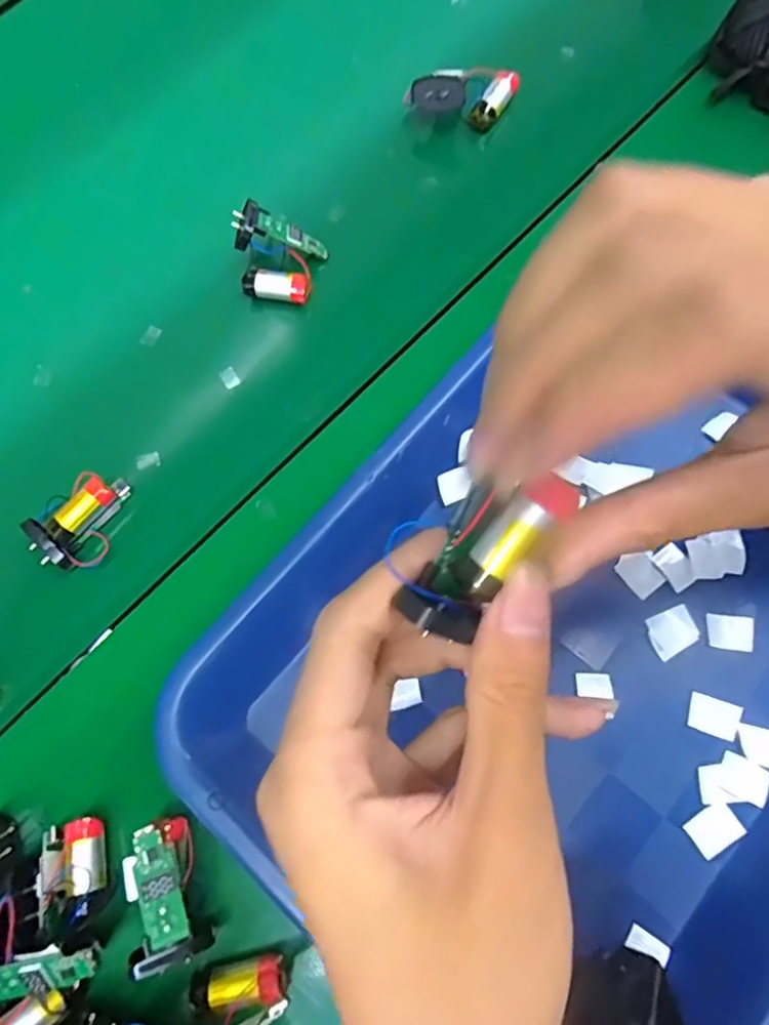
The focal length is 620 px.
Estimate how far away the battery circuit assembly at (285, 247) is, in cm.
35.4
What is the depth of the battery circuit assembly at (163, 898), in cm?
25.1
